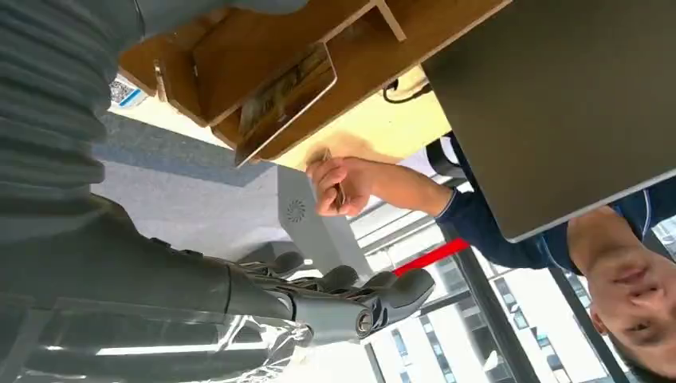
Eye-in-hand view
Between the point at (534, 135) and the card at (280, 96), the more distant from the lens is the point at (534, 135).
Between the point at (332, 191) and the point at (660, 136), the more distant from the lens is the point at (332, 191).
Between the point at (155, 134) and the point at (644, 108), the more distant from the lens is the point at (155, 134).
